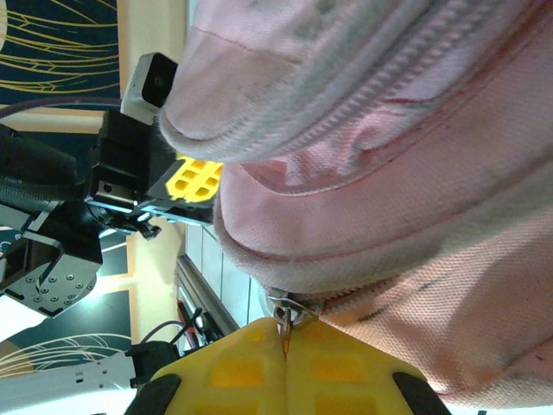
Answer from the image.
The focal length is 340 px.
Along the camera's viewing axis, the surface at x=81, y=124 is 64 cm out.
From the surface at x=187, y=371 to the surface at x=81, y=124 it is 70 cm.
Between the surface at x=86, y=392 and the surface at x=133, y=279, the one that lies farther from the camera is the surface at x=133, y=279.
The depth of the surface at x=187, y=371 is 6 cm.
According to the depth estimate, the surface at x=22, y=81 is 58 cm from the camera.
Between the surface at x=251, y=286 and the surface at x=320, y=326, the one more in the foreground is the surface at x=320, y=326.
